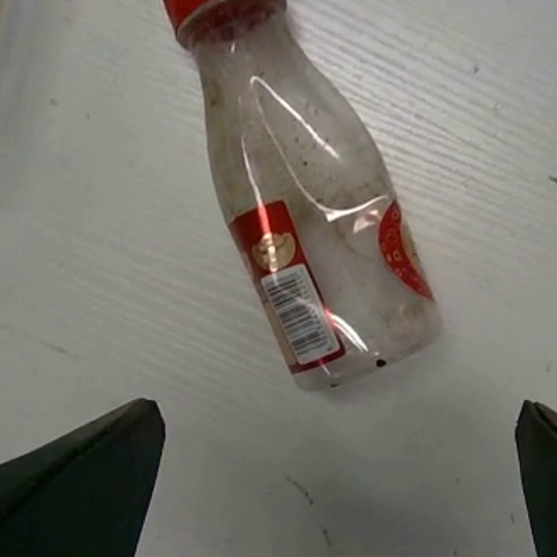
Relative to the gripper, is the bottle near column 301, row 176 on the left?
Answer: yes
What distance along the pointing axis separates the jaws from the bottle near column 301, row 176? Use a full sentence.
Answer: To be level with the bottle near column 301, row 176, the gripper must still advance 0.095 meters.
